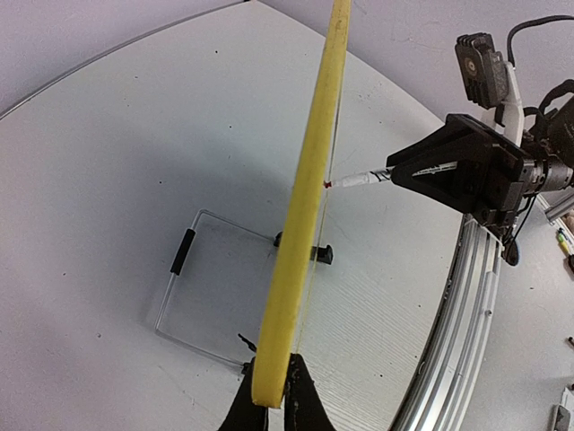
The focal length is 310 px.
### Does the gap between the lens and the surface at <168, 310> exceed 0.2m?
yep

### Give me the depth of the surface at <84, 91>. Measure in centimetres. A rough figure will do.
40cm

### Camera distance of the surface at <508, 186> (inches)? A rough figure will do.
7in

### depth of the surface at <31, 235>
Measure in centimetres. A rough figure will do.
28cm

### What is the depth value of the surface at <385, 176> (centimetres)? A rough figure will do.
22cm

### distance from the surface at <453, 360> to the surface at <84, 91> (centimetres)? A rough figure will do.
70cm

